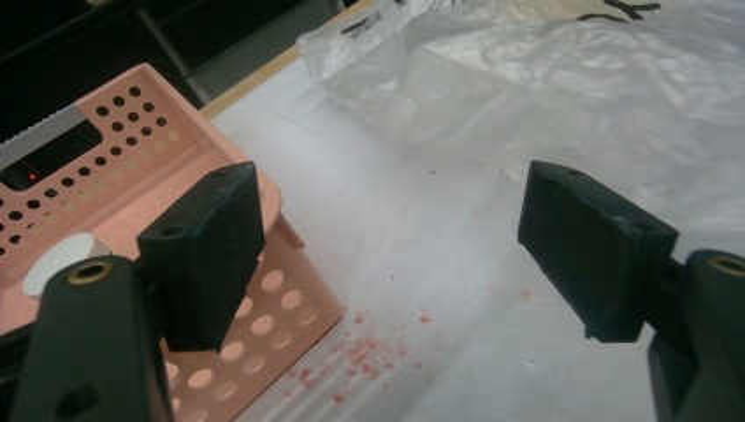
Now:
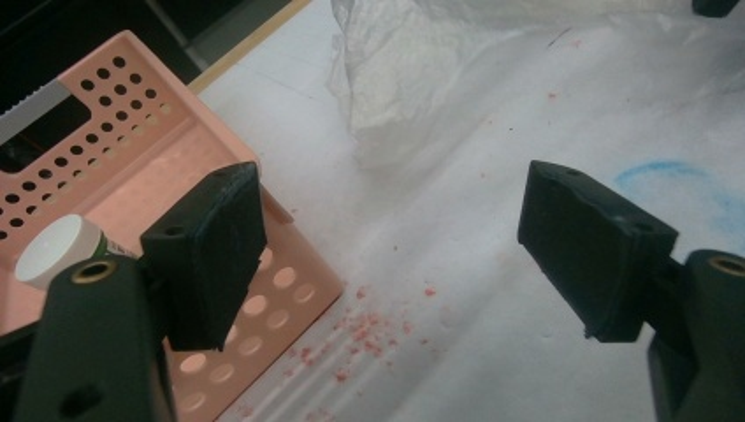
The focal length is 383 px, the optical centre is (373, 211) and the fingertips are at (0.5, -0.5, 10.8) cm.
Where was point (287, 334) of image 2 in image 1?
[288, 355]
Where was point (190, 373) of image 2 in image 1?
[196, 389]
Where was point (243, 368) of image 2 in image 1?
[245, 386]
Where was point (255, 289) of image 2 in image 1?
[264, 308]
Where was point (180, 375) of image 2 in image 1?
[186, 390]
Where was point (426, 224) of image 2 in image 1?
[422, 255]
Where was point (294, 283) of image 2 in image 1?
[299, 306]
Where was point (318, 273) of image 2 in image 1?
[321, 297]
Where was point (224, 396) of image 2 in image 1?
[224, 414]
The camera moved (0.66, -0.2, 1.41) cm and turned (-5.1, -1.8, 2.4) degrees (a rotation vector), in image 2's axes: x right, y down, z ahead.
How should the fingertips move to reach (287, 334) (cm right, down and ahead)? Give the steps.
In image 1: (288, 355)
Lens distortion: small
Without the rotation = (288, 355) rotated by (5.1, 1.8, -2.4) degrees = (308, 320)
Disparity in x = 308 - 287 = 21 px
Pixels from centre = 308 - 373 = -65 px
Depth = (focal length · move right - pixels from centre · move ahead) / disparity = (383 · 0.66 - (-65) · 1.41) / 21 = (252.78 - (-91.65)) / 21 = 344.43 / 21 = 16.4 cm
Right of the camera = (x - centre x) · depth / focal length = (287 - 373) · 16.4 / 383 = -3.7 cm
Down from the camera = (y - centre y) · depth / focal length = (334 - 211) · 16.4 / 383 = 5.3 cm
Offset = (right, down, depth) - fingertips = (-3.7, 5.3, 16.4) - (0.5, -0.5, 10.8) = (-4.2, 5.8, 5.6) cm
Would closing now pinch that exact spot? no
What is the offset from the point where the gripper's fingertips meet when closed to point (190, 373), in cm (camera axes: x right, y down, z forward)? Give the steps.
In image 1: (196, 389)
Lens distortion: small
Without the rotation = (196, 389) rotated by (5.1, 1.8, -2.4) degrees = (223, 354)
Disparity in x = 223 - 190 = 33 px
Pixels from centre = 223 - 373 = -150 px
Depth = (focal length · move right - pixels from centre · move ahead) / disparity = (383 · 0.66 - (-150) · 1.41) / 33 = (252.78 - (-211.5)) / 33 = 464.28 / 33 = 14.1 cm
Right of the camera = (x - centre x) · depth / focal length = (190 - 373) · 14.1 / 383 = -6.7 cm
Down from the camera = (y - centre y) · depth / focal length = (373 - 211) · 14.1 / 383 = 6.0 cm
Offset = (right, down, depth) - fingertips = (-6.7, 6.0, 14.1) - (0.5, -0.5, 10.8) = (-7.2, 6.5, 3.3) cm
Would closing now pinch that exact spot? no
